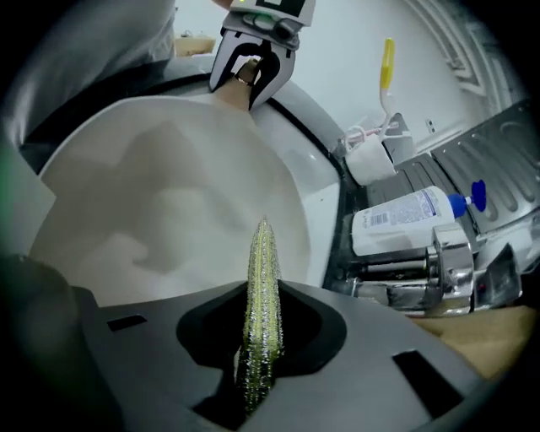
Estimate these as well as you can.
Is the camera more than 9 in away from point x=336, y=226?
No
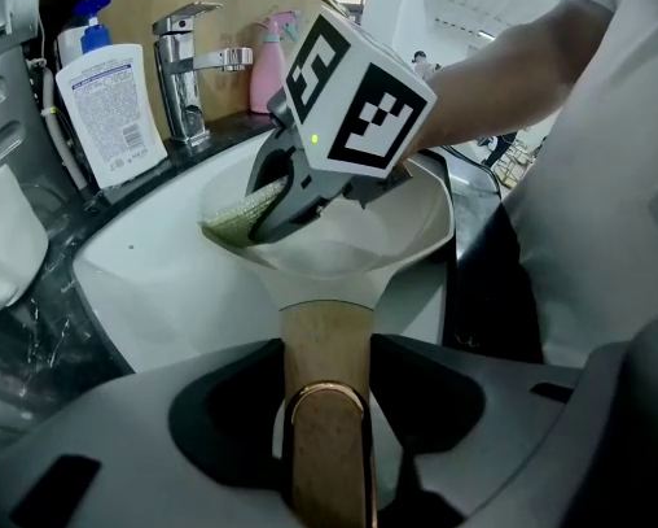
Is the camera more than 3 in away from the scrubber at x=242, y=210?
Yes
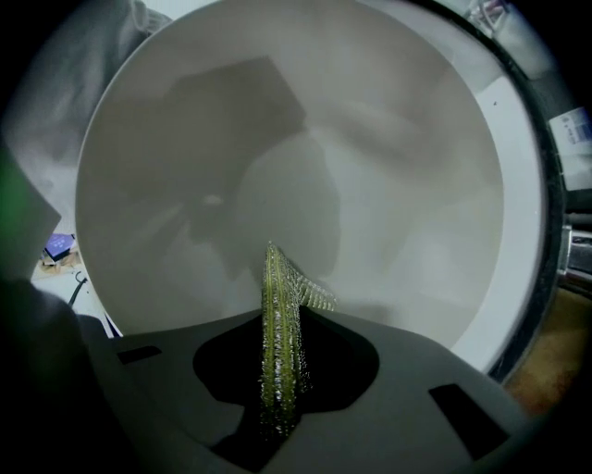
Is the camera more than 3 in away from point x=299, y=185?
Yes
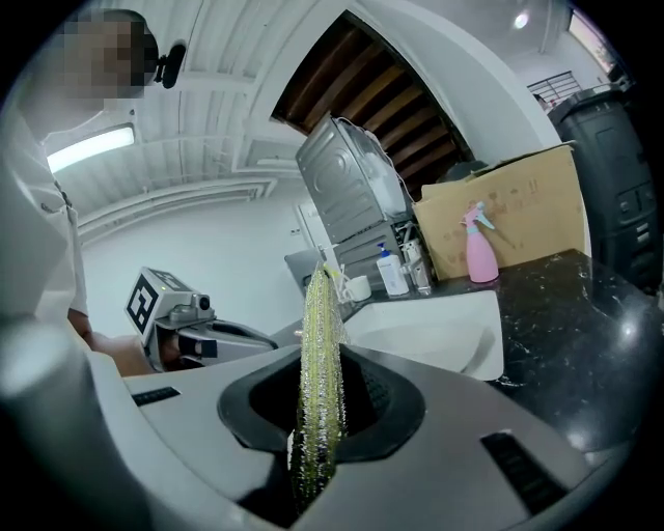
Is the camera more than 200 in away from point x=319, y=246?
No
